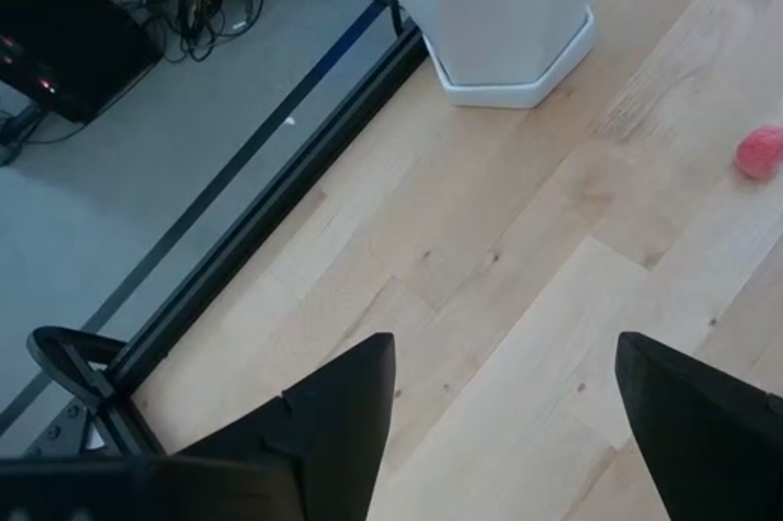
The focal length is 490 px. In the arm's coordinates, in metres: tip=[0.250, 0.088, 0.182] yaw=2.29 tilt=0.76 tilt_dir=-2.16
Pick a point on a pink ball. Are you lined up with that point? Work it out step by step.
Pink ball: pixel (765, 148)
Spot straight below the gripper: (565, 426)
Offset right in the image ≈ 0.130 m
Offset up in the image ≈ 0.152 m
Image right, in the arm's axes = (cos(yaw), sin(yaw)) = (cos(2.29), sin(2.29)) = (-0.659, 0.752)
Image up, in the arm's axes = (-sin(yaw), cos(yaw)) = (-0.752, -0.659)
Move = offset right * image right + offset up * image up = 0.130 * (-0.659, 0.752) + 0.152 * (-0.752, -0.659) = (-0.200, -0.002) m
Target = tip + move = (0.250, 0.088) + (-0.200, -0.002) = (0.050, 0.086) m
Length of the move = sqrt((-0.200)^2 + (-0.002)^2) = 0.200 m
Lined up (within 0.02 m)? 0.200 >= 0.02, so no
